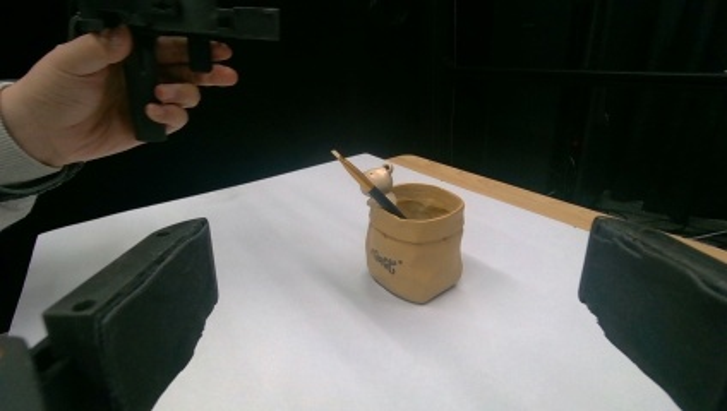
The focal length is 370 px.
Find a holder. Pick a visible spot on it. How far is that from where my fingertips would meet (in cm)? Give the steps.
Where the fingertips would meet: at (392, 227), depth ≈ 11.2 cm
Holder: at (415, 245), depth ≈ 28.1 cm
Forward = object depth − fingertip depth = 28.1 − 11.2 = 16.9 cm
Right of the fingertips ≈ 3.1 cm
Down from the fingertips ≈ 2.4 cm
Total distance = √(forward² + right² + down²) = √(16.9² + 3.1² + 2.4²) = 17.3 cm
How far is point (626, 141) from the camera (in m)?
1.72
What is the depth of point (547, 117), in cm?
146.8
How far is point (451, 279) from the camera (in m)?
0.31
